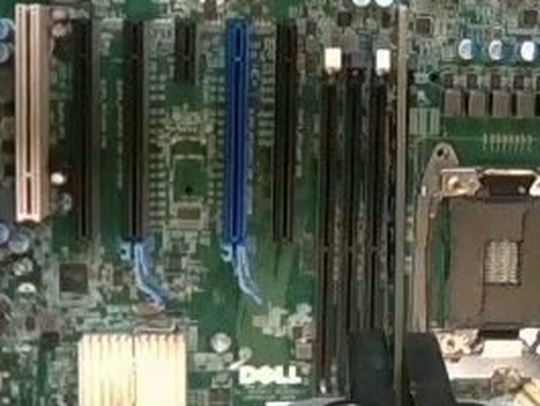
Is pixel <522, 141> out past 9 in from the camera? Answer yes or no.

Yes.

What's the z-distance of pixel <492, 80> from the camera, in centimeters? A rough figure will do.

34 cm.

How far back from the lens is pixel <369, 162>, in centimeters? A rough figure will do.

34 cm.

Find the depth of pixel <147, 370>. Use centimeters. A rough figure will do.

35 cm.

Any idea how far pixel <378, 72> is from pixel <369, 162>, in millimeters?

38 mm.

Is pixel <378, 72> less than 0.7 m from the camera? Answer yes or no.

Yes.

